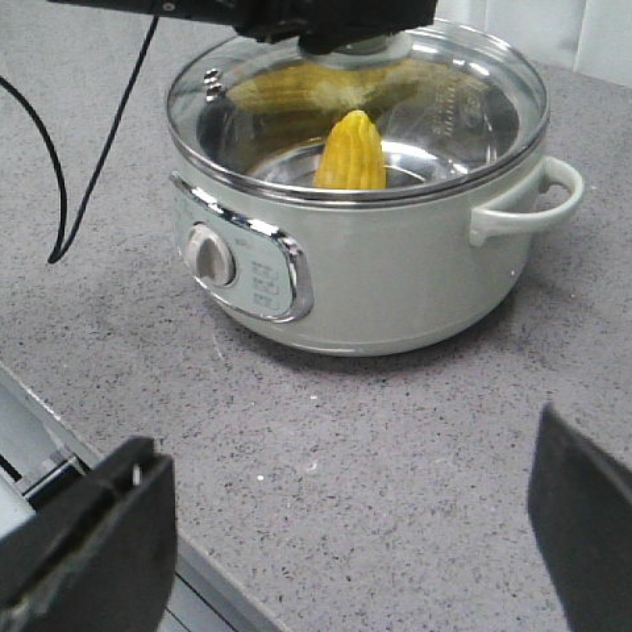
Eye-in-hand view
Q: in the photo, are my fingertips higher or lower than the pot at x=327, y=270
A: lower
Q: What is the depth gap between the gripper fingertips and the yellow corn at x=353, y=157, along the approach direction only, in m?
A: around 0.34 metres
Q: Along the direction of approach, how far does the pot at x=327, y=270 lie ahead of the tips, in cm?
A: around 24 centimetres
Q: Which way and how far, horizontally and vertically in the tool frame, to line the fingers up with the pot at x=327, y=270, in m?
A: 0.01 metres to the left, 0.04 metres down
